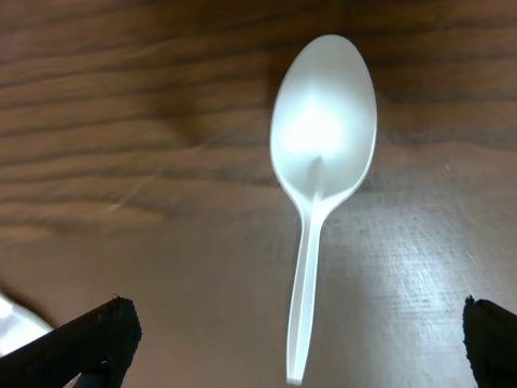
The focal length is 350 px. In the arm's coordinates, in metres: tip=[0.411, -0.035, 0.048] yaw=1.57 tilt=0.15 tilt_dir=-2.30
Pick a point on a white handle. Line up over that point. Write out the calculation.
White handle: at (307, 263)
Going straight down, the gripper lands at: (310, 227)
Offset right in the picture ≈ -0.001 m
Offset up in the picture ≈ -0.019 m
Picture right, in the arm's axes = (cos(yaw), sin(yaw)) = (cos(1.57), sin(1.57)) = (0.001, 1.000)
Picture up, in the arm's axes = (-sin(yaw), cos(yaw)) = (-1.000, 0.001)
Move = offset right * picture right + offset up * picture up = -0.001 * (0.001, 1.000) + (-0.019) * (-1.000, 0.001) = (0.019, -0.001) m
Target = tip + move = (0.411, -0.035) + (0.019, -0.001) = (0.430, -0.036) m
Length of the move = sqrt(0.019^2 + (-0.001)^2) = 0.019 m
Lined up before the move (within 0.02 m)? 0.019 < 0.02, so yes
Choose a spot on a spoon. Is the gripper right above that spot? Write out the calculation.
Spoon: at (326, 113)
Going straight down, the gripper lands at: (310, 227)
Offset right in the picture ≈ 0.006 m
Offset up in the picture ≈ 0.048 m
Picture right, in the arm's axes = (cos(yaw), sin(yaw)) = (cos(1.57), sin(1.57)) = (0.001, 1.000)
Picture up, in the arm's axes = (-sin(yaw), cos(yaw)) = (-1.000, 0.001)
Move = offset right * picture right + offset up * picture up = 0.006 * (0.001, 1.000) + 0.048 * (-1.000, 0.001) = (-0.048, 0.006) m
Target = tip + move = (0.411, -0.035) + (-0.048, 0.006) = (0.363, -0.029) m
Length of the move = sqrt((-0.048)^2 + 0.006^2) = 0.048 m
Lined up (within 0.02 m)? 0.048 >= 0.02, so no
